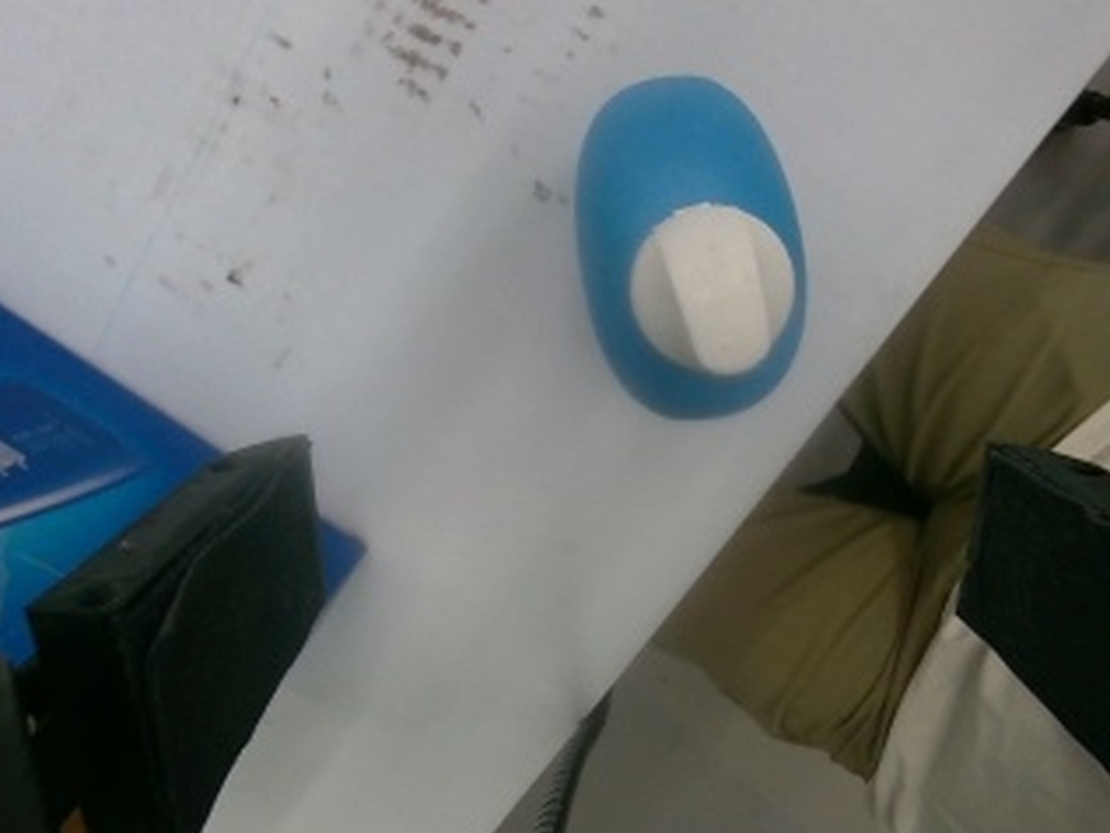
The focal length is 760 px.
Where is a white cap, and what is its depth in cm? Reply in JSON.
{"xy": [709, 271], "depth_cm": 14.5}
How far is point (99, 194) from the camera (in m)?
0.34
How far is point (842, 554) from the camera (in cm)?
52.0
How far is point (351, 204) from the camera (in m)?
0.34
